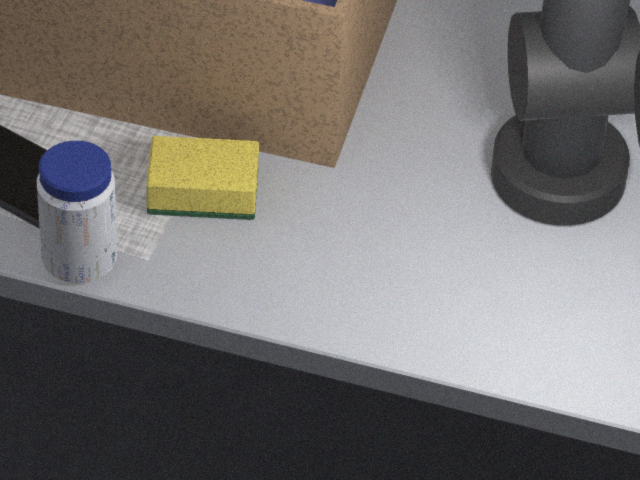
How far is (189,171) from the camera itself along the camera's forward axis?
6.914 feet

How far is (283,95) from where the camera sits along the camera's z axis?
212.0cm

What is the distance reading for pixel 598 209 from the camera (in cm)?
212.4

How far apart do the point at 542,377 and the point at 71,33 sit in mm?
479

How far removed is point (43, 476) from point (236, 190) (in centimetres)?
95.7

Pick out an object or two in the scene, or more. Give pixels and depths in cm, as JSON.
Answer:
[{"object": "jar", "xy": [77, 211], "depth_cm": 200.2}]

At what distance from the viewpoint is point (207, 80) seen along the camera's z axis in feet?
6.993

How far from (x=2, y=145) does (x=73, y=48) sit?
0.100 meters

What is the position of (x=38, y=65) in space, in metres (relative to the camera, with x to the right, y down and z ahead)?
(-0.234, -0.145, 2.172)

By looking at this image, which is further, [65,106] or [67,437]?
[67,437]

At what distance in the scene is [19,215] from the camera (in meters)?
2.112

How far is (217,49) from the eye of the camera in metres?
2.103

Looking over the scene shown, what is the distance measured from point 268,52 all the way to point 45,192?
0.220 metres

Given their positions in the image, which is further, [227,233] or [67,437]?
[67,437]

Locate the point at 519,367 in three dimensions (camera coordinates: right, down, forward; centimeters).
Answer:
(15.5, 9.9, 202.9)

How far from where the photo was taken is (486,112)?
7.273ft

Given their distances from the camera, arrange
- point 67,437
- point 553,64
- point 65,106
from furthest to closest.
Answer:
point 67,437 → point 65,106 → point 553,64

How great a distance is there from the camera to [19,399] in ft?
9.981
